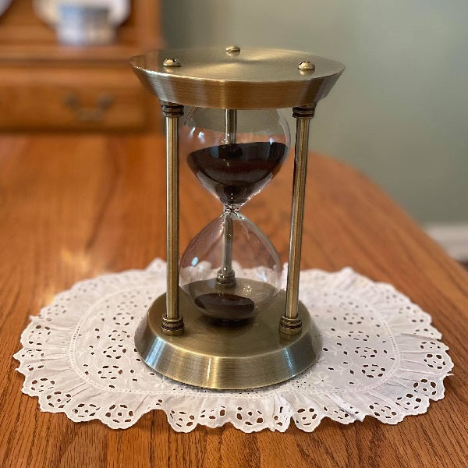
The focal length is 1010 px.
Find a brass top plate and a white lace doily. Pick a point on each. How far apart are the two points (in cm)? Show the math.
Brass top plate: at (236, 77), depth ≈ 55.6 cm
White lace doily: at (335, 388), depth ≈ 60.9 cm
Offset across the image ≈ 18.8 cm
Depth offset = 60.9 − 55.6 = 5.3 cm
Total distance = √(offset across the image² + depth offset²) = √(18.8² + 5.3²) = 19.5 cm
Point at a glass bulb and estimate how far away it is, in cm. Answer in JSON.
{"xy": [232, 238], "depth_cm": 64.9}
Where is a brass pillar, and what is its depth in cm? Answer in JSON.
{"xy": [171, 221], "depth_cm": 61.2}
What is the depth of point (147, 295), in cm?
72.1
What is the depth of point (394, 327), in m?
0.682
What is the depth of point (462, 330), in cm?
67.9
